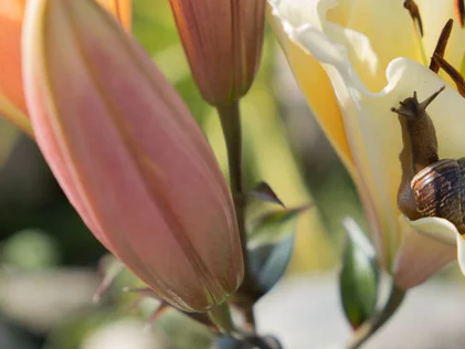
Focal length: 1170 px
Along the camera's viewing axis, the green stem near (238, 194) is 31.7 centimetres out.
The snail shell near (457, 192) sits 28.6 centimetres from the camera.
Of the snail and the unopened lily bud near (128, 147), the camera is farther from the snail.
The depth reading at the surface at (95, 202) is 24.8 centimetres.
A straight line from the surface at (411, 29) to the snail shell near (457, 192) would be 6.8 centimetres long.
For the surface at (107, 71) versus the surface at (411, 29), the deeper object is the surface at (411, 29).
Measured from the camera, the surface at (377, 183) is 30.1 centimetres away.
